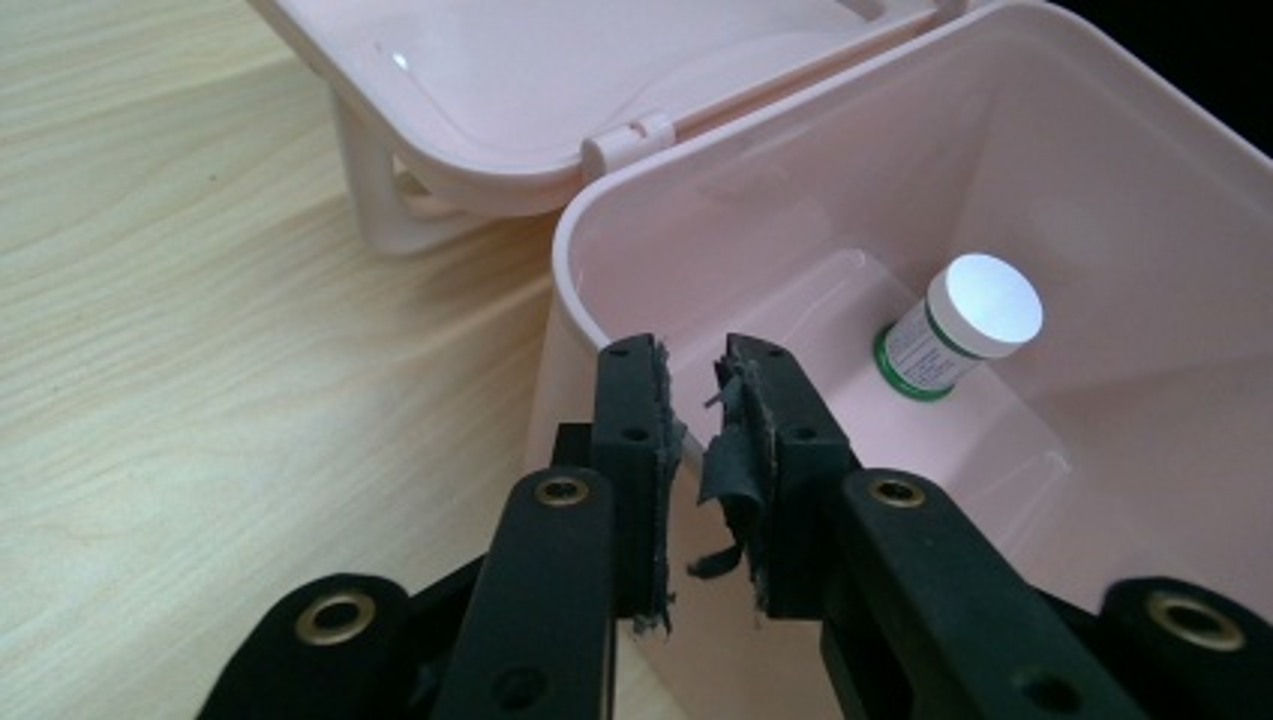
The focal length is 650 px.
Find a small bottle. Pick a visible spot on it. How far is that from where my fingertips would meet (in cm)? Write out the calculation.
Where the fingertips would meet: at (691, 403), depth ≈ 11.4 cm
Small bottle: at (974, 319), depth ≈ 23.2 cm
Ahead = object depth - fingertip depth = 23.2 - 11.4 = 11.8 cm
Right of the fingertips ≈ 11.1 cm
Down from the fingertips ≈ -2.2 cm
Total distance = √(ahead² + right² + down²) = √(11.8² + 11.1² + (-2.2)²) = 16.3 cm
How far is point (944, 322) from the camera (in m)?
0.237
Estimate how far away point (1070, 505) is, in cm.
27.1
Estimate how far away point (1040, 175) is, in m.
0.241
